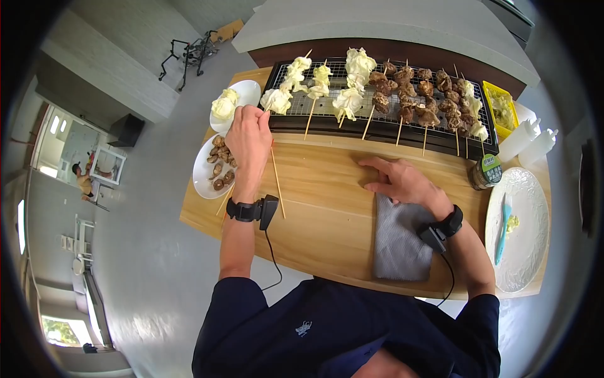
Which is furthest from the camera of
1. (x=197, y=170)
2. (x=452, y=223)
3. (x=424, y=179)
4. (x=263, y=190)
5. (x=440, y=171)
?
(x=197, y=170)

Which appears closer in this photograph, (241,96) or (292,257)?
(292,257)

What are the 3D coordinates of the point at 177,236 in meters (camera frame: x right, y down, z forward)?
(-1.239, 0.482, 1.635)

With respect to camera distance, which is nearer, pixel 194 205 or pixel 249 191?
pixel 249 191

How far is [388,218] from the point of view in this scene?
1.172 ft

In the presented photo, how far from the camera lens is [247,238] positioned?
36.8 centimetres

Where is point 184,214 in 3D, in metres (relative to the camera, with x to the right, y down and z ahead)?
(-0.382, 0.086, 0.556)

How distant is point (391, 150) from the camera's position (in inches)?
15.83

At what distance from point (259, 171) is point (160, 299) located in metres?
2.389

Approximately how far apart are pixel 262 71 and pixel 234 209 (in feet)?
1.747

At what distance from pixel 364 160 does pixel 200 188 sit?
1.480 feet

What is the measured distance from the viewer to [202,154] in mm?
547

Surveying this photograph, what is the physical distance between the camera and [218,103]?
0.533 m

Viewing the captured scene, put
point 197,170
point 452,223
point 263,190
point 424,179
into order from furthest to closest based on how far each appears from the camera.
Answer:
point 197,170
point 263,190
point 424,179
point 452,223

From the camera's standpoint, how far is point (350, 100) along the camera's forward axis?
37.7 centimetres

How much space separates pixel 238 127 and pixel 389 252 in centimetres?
36.8

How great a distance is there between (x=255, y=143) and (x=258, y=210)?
0.128 meters

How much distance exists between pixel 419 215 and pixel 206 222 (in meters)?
0.552

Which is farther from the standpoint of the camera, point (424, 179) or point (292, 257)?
point (292, 257)

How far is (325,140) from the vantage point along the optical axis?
0.456m

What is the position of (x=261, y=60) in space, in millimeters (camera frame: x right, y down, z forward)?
(-154, -519, 650)

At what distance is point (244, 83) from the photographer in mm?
545

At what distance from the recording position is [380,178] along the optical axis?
37.7 centimetres
